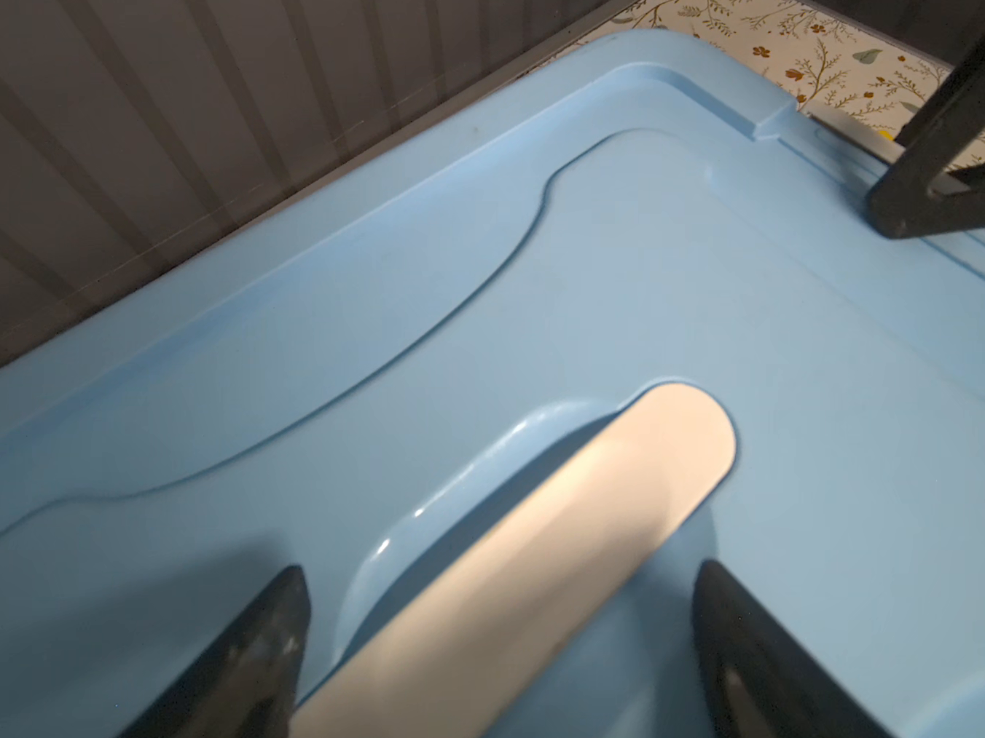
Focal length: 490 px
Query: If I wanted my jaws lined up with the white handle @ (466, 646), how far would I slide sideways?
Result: 0.006 m to the left
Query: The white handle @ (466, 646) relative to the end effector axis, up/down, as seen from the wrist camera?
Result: 0.008 m down
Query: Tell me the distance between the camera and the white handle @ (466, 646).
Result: 0.093 m
